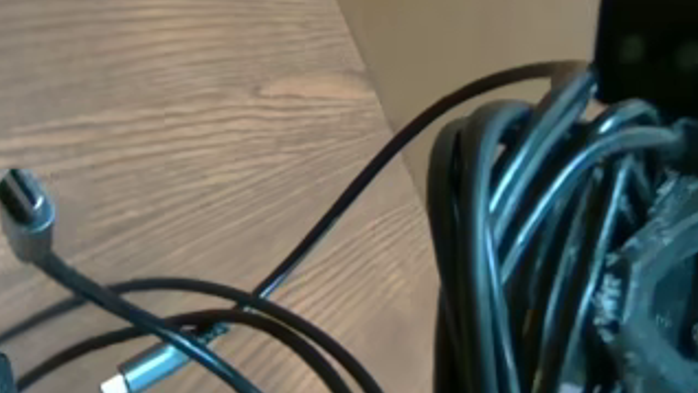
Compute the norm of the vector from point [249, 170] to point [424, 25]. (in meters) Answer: 0.340 m
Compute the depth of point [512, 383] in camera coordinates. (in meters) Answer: 0.133 m
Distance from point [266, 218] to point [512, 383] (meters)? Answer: 0.472 m
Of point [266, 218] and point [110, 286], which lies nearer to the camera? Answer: point [110, 286]
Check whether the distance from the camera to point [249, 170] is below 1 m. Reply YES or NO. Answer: YES
